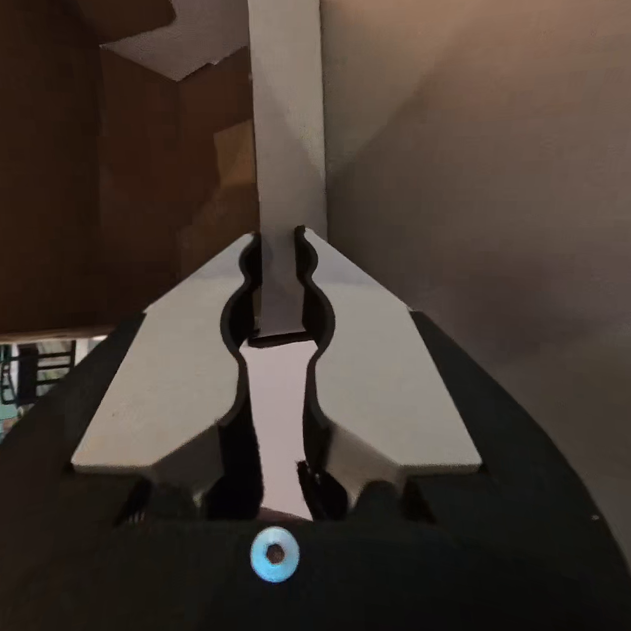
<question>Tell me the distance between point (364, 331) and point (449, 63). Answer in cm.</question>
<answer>About 10.1 cm apart.</answer>
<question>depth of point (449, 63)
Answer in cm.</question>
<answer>Around 13.0 cm.</answer>
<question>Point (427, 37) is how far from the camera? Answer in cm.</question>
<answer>Roughly 13.4 cm.</answer>
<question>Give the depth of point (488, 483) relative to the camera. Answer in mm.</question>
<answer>66 mm from the camera.</answer>
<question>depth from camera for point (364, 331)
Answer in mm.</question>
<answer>91 mm, roughly.</answer>
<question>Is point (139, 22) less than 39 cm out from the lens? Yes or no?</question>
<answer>Yes</answer>
